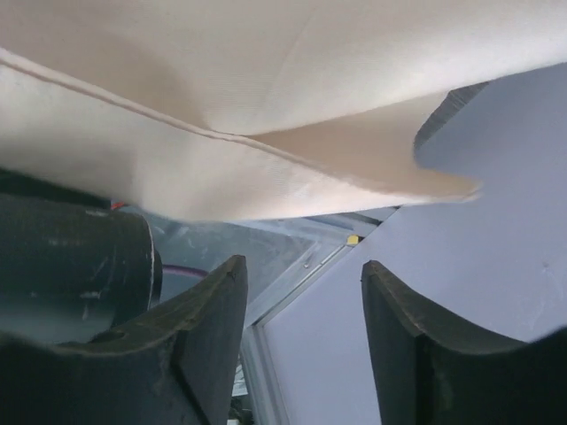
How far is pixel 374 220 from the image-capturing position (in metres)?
0.412

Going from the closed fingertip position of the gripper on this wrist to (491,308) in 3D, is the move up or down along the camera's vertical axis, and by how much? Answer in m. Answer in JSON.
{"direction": "down", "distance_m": 0.062}

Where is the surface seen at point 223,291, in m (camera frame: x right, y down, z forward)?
(-0.016, 0.021, 0.104)

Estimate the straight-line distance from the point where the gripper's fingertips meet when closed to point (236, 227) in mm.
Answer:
205

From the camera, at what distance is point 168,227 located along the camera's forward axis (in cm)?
32.1

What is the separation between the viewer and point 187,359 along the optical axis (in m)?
0.074

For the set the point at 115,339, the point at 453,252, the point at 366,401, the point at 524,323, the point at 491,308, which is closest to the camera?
the point at 115,339

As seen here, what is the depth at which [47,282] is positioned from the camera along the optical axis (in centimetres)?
12.9

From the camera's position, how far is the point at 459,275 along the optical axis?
1.117ft

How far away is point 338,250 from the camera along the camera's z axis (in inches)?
17.26

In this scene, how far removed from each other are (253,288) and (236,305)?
33.1 cm

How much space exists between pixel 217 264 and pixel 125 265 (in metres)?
0.244

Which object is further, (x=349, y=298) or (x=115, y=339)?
(x=349, y=298)

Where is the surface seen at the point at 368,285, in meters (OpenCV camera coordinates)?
(0.027, 0.024, 0.122)

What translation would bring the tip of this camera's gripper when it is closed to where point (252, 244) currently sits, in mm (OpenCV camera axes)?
(-37, 12, 229)

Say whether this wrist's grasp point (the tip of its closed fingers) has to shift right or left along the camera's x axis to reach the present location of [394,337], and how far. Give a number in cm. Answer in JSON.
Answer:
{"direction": "right", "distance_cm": 1.7}

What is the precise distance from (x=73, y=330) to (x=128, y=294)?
0.020m

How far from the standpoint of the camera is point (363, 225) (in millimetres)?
409

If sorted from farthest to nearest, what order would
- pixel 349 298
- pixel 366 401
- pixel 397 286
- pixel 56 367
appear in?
pixel 349 298, pixel 366 401, pixel 397 286, pixel 56 367

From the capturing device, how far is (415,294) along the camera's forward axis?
3.88 inches

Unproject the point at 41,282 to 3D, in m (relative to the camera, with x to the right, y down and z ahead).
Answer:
(-0.078, 0.023, 0.128)

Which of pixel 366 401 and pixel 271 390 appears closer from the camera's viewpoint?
pixel 366 401

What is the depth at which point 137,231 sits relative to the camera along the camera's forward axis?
154mm

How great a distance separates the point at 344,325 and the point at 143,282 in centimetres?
32.8

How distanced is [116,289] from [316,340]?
1.174 ft

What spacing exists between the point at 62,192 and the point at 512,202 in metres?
0.325

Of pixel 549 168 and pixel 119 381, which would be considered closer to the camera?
pixel 119 381
